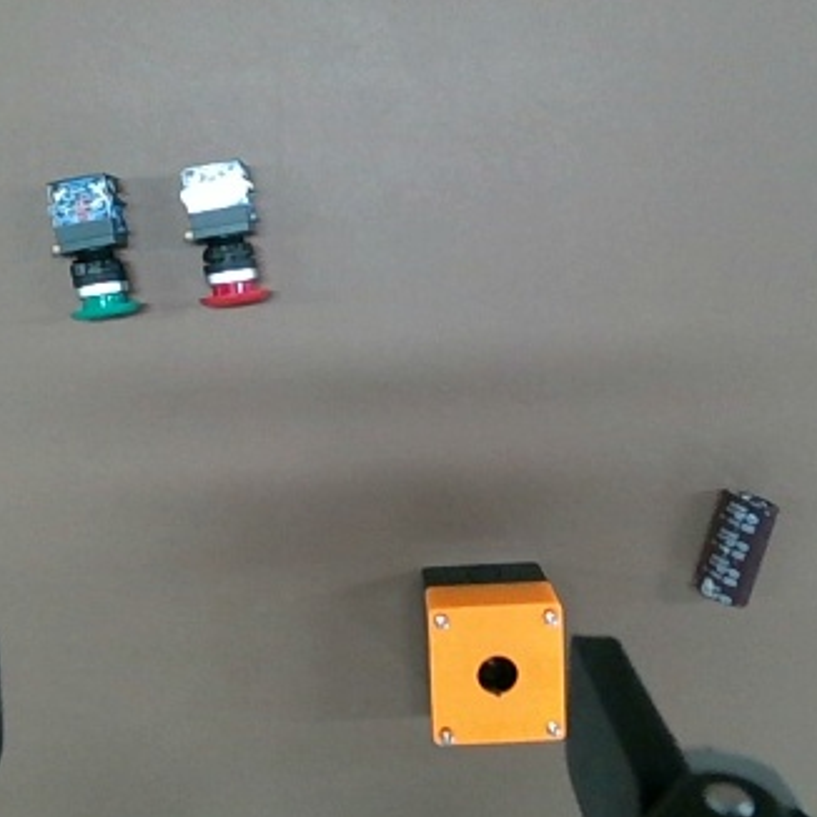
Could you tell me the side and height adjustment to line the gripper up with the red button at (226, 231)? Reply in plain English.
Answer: Correction is 5.7 cm left and 5.8 cm up.
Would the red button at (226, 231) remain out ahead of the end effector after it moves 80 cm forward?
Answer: No.
